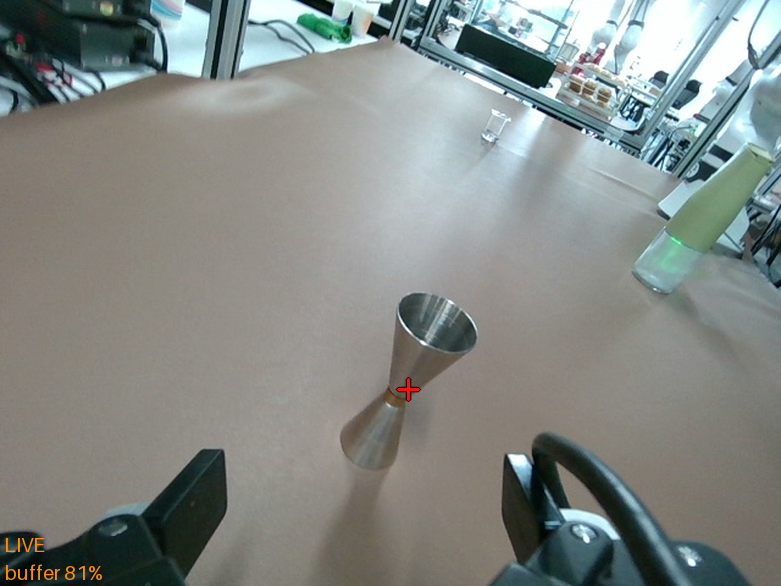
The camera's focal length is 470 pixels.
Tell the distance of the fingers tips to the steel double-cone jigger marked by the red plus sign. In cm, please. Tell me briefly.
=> Looks like 11.7 cm.
